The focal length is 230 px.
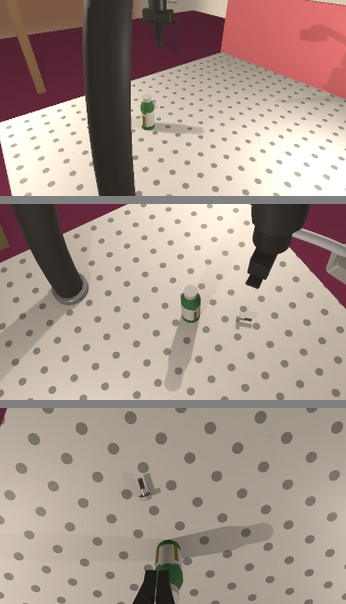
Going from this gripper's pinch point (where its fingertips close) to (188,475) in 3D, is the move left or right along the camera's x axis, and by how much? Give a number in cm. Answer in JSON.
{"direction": "right", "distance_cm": 3.5}

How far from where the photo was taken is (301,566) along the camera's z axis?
433 millimetres

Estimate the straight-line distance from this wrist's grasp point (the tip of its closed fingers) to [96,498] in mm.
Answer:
263

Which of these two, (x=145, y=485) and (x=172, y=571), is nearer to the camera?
(x=172, y=571)

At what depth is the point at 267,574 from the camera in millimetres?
438

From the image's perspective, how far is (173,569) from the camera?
0.332 metres

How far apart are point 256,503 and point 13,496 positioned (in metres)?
0.403

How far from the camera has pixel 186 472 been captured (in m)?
0.364

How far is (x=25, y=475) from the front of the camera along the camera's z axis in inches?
14.26

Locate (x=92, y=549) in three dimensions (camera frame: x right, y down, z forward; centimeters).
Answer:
(-14.5, 7.9, 41.3)

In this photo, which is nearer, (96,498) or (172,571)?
(172,571)

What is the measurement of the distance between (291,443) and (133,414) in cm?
24.4

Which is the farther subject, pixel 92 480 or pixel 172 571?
pixel 92 480

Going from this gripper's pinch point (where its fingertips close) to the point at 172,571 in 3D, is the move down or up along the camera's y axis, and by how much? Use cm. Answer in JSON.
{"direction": "down", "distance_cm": 4.8}

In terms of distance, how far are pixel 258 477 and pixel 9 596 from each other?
51.7cm

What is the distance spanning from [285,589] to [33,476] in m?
0.502

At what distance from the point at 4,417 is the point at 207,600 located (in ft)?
1.528

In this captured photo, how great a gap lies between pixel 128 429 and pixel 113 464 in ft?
0.193

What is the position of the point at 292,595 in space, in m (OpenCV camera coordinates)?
(0.240, 0.180, 0.458)

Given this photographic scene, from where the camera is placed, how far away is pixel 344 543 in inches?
16.36

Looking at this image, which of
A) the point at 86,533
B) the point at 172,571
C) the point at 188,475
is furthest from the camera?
the point at 86,533

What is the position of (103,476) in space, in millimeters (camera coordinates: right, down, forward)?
(-111, -47, 365)

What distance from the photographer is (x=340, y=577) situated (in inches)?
17.47

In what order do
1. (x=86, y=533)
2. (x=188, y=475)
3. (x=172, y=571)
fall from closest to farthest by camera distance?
(x=172, y=571) < (x=188, y=475) < (x=86, y=533)

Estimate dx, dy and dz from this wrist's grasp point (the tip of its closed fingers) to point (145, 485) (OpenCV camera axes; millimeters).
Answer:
(-35, -78, 221)

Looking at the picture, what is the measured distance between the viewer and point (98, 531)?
1.312 ft

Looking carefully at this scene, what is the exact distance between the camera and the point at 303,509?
39.1 centimetres
